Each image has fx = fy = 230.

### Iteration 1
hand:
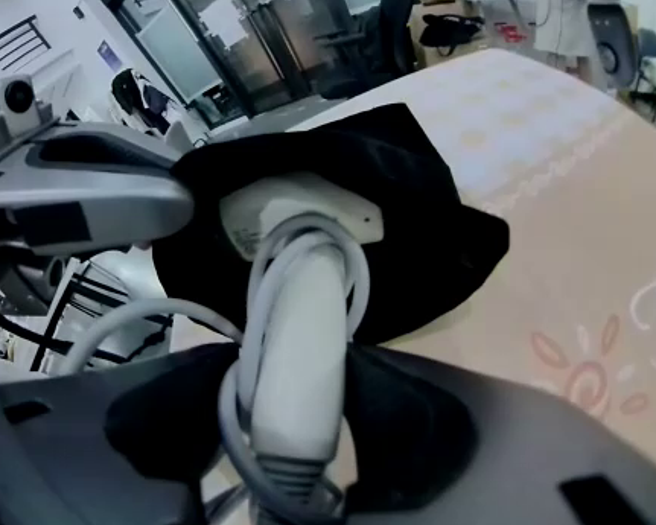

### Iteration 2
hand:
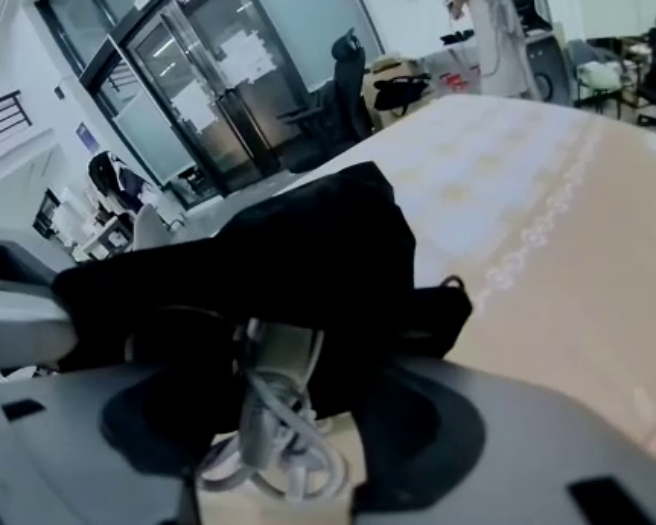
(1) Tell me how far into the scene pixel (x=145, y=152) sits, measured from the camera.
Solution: around 2.41 metres
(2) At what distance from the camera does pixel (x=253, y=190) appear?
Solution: around 2.65 metres
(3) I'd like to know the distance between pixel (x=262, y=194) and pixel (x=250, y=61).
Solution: around 1.47 metres
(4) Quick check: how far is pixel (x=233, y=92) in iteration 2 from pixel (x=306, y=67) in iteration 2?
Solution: around 0.85 metres
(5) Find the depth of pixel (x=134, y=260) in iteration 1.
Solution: around 1.81 metres
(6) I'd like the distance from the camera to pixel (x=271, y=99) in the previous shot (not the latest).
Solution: around 2.41 metres
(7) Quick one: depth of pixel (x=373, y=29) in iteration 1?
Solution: around 0.90 metres
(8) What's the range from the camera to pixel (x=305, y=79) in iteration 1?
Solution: around 2.14 metres
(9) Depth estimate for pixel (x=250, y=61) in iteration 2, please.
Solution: around 1.73 metres
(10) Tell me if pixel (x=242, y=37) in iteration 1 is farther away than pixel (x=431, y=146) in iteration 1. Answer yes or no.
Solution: yes
